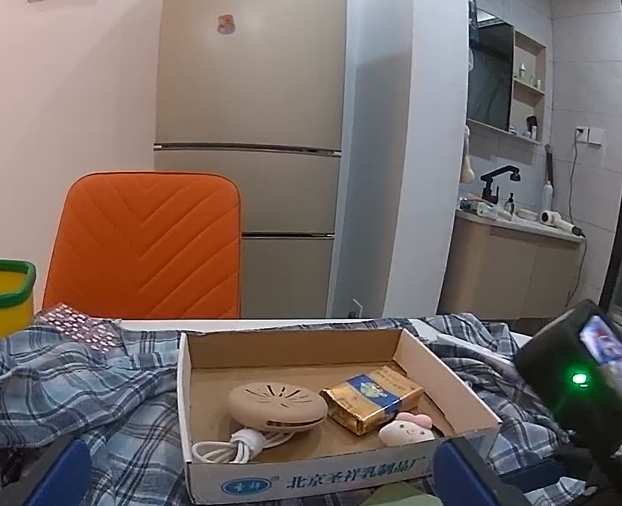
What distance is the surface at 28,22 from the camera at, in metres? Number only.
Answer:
1.16
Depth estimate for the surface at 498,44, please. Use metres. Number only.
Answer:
1.72
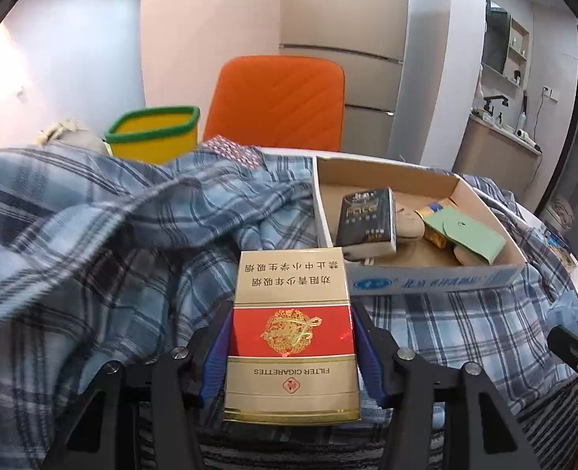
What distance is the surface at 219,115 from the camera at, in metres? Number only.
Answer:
0.59
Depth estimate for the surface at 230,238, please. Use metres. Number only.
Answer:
0.21
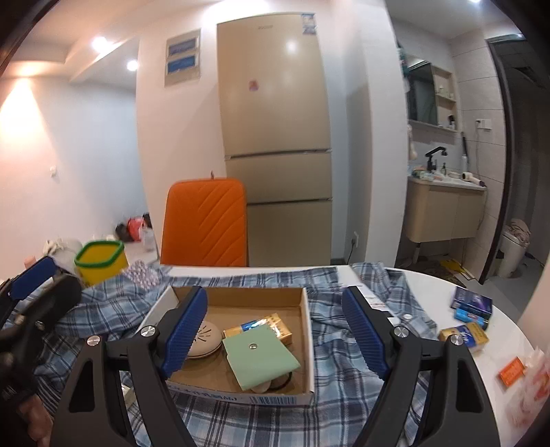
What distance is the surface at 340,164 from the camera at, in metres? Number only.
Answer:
1.48
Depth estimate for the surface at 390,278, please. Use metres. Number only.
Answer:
0.37
